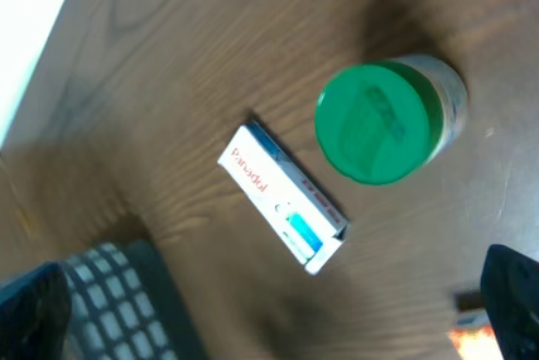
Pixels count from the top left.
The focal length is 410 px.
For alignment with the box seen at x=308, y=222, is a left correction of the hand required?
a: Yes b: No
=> b
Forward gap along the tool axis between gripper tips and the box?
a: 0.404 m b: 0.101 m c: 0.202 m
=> c
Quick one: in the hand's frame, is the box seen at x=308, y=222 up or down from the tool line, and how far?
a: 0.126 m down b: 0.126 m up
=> a
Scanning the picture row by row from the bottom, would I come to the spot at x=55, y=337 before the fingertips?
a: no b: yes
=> b
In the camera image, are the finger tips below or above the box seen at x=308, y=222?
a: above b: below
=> b
